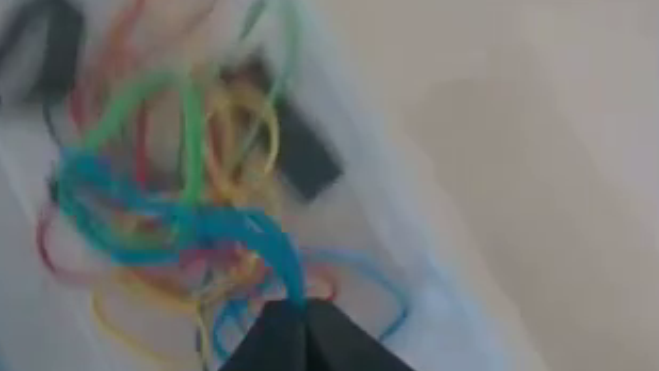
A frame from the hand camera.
**Question:** For this image, determine the depth of the point at [602, 350]. No need to be exact. Say it as you would aloud.
**Answer:** two hundred fifty-two millimetres

**Question:** What depth does the camera see the point at [506, 252] at? No need to be exact. Say it as you would aloud.
**Answer:** two hundred fifty-three millimetres

**Question:** What depth would a depth sensor at the camera report for the point at [291, 190]? No need to be exact. Say it as you would aloud.
**Answer:** two hundred fifty-four millimetres

**Question:** Give me the range from the camera to the point at [20, 135]. No need to be exact. Say it as you would aloud.
**Answer:** two hundred fifty-eight millimetres

